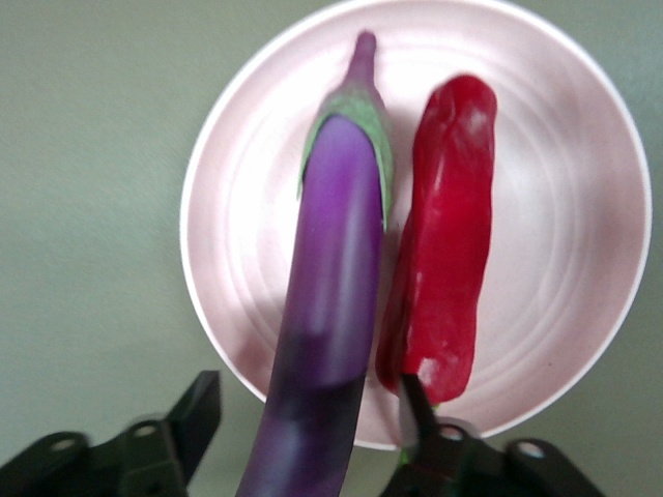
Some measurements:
1. If I'm looking through this camera, how far away is the spot at pixel (104,464)? Tell me briefly.
It's about 10.4 centimeters away.
2. If I'm looking through this camera, how far away is the spot at pixel (557,304)? Tell me briefly.
About 19.3 centimeters.
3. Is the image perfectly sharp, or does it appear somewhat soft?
The image appears somewhat soft rather than perfectly sharp.
4. Pick the nearer of the clamped eggplant @ (326,311) and the pink plate @ (579,207). Tell me briefly.
The clamped eggplant.
5. Is the chili @ (445,280) in excess of 39 centimeters from the lens?
no
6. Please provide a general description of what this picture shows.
The picture shows a purple eggplant and a red pepper at a pale pink plate on a grey-green surface, with black gripper fingers visible at the bottom edge.
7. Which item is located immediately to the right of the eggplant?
A red pepper is located immediately to the right of the eggplant.
